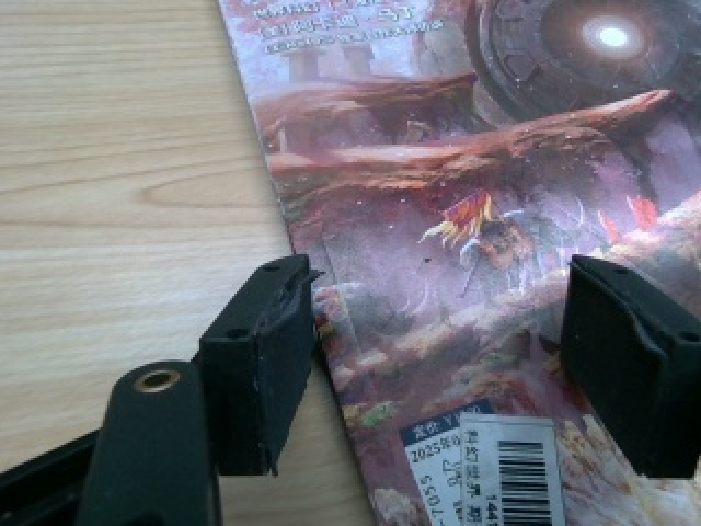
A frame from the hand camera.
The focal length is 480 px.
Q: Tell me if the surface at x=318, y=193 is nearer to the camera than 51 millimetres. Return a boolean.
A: false
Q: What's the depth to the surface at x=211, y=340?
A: Looking through the camera, the surface at x=211, y=340 is about 69 millimetres away.
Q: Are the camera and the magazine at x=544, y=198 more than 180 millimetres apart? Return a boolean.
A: false
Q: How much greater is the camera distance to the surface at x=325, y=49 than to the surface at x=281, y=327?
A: Along the viewing axis, the surface at x=325, y=49 lies beyond the surface at x=281, y=327 by 76 millimetres.
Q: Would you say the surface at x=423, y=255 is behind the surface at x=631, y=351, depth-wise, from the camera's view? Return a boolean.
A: true
